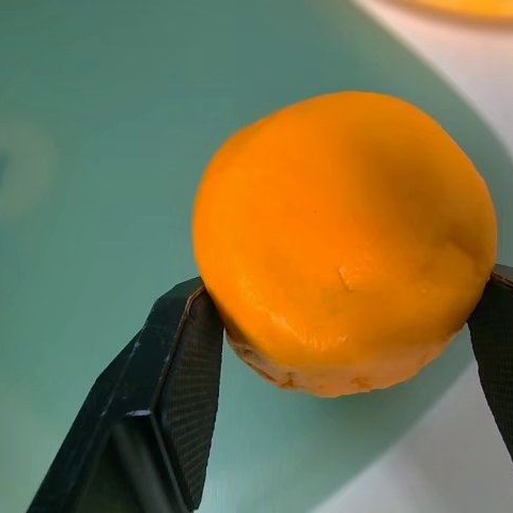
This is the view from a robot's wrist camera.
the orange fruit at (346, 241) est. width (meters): 0.06
